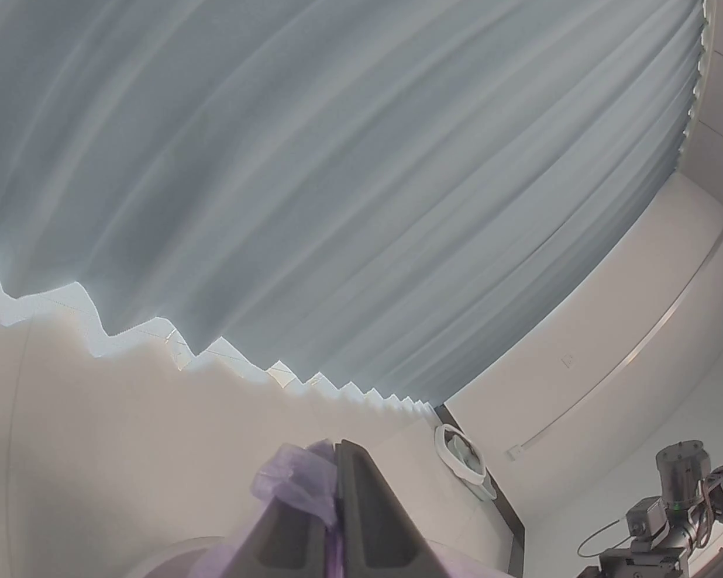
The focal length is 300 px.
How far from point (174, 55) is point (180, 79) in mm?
40

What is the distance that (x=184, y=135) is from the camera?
14.21 inches

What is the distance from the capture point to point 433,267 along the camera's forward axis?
2.786 feet

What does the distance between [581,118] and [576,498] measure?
6.667ft

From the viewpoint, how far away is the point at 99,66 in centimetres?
20.5

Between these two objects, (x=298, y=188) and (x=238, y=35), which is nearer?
(x=238, y=35)

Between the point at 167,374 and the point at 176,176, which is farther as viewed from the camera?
the point at 167,374

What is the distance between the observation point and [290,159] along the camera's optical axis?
1.552 ft

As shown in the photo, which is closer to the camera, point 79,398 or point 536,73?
point 79,398

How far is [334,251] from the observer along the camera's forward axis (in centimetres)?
68.1

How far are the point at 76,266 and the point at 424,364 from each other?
4.147 feet

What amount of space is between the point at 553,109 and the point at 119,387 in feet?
3.926

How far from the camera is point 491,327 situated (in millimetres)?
1375

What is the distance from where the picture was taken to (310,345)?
0.843 meters

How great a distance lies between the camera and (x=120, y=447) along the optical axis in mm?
386

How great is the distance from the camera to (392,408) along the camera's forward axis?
141.2cm

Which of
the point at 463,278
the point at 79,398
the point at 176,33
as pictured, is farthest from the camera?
the point at 463,278

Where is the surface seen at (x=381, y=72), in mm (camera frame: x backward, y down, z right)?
(-448, -366, 42)

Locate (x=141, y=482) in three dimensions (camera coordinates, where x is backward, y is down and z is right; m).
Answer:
(-0.379, 0.335, -0.367)

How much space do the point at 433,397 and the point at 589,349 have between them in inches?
41.88

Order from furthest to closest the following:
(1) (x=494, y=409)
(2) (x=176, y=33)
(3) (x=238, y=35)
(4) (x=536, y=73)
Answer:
(1) (x=494, y=409) > (4) (x=536, y=73) > (3) (x=238, y=35) > (2) (x=176, y=33)

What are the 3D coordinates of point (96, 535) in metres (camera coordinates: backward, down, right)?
(-0.256, 0.360, -0.370)

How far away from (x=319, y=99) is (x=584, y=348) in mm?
2097
